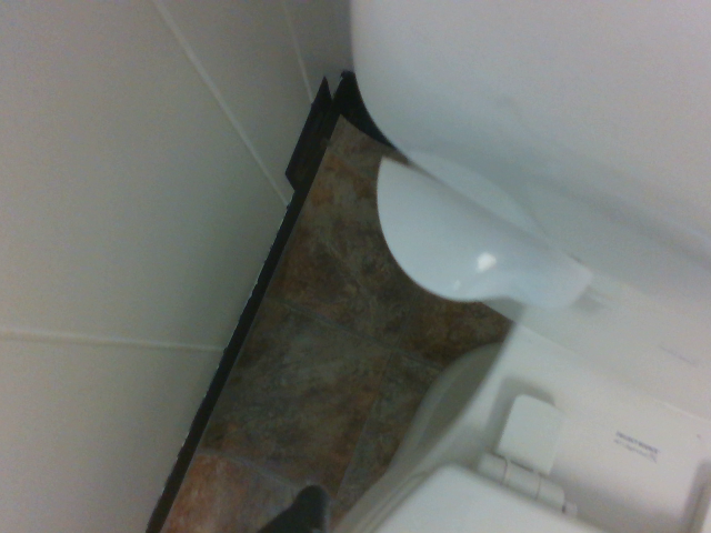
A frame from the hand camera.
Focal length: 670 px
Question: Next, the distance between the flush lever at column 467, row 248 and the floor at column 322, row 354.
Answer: About 694 millimetres

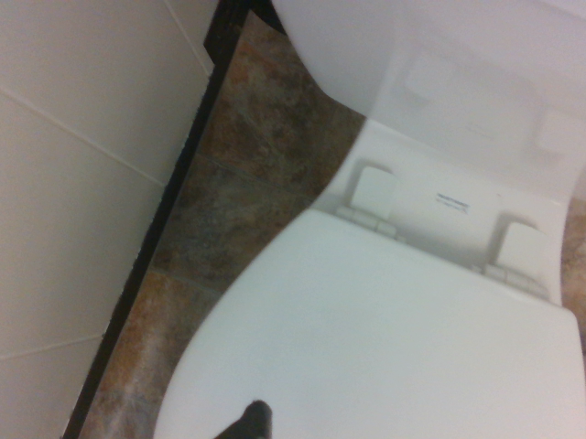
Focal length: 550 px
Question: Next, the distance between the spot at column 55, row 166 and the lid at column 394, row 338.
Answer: About 352 millimetres

